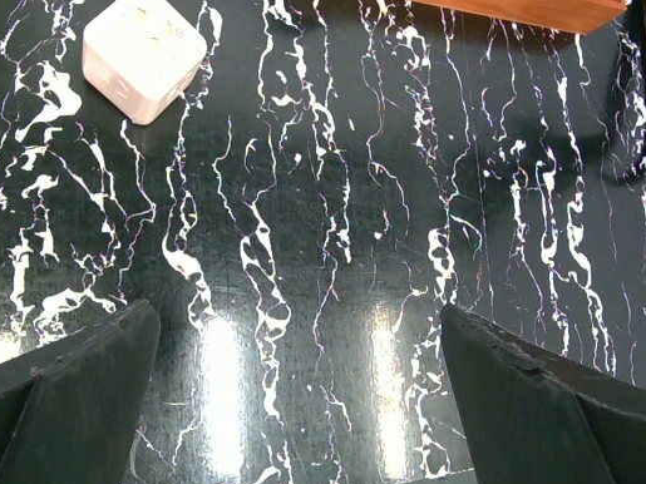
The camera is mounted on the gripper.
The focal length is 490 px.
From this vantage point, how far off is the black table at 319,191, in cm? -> About 39 cm from the camera.
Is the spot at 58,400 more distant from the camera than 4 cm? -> yep
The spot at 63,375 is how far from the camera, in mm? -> 86 mm or so.
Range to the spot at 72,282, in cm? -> It's about 31 cm away.
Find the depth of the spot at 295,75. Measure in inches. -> 16 in.
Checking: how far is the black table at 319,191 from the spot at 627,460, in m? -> 0.33 m
